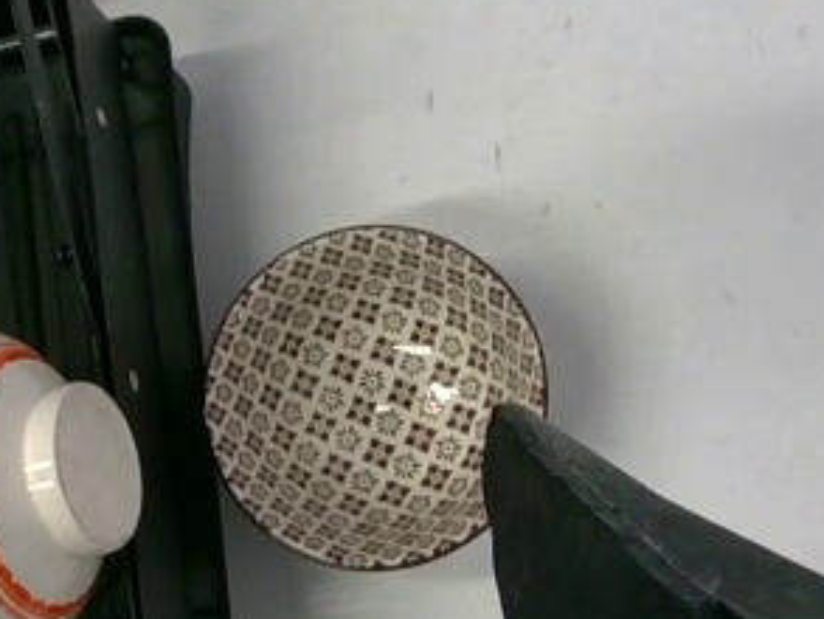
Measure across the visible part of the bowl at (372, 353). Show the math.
True size ~ 11.6 cm
Opposite edges: (290, 548), (448, 240)
Size in the image = sqrt((448 - 290)**2 + (548 - 240)**2) = 346 px
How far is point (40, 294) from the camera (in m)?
0.45
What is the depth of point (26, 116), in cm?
46.0
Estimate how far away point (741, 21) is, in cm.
42.3
